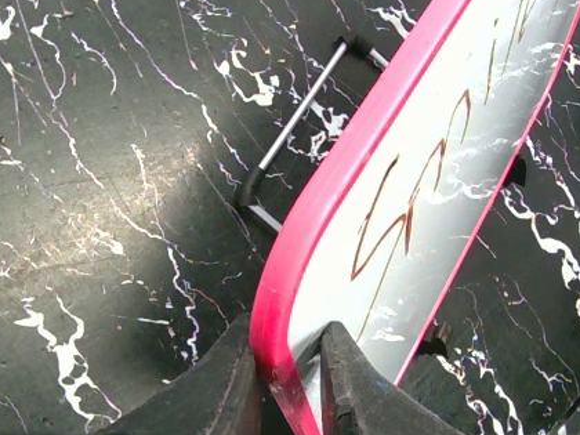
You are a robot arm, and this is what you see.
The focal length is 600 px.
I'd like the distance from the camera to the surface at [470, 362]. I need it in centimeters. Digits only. 41.1
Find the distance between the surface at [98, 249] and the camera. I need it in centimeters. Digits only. 32.4
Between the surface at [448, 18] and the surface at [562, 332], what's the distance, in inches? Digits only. 15.7
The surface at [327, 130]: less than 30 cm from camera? No
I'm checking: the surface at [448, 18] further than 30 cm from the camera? No
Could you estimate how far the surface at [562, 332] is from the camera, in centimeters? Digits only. 45.4
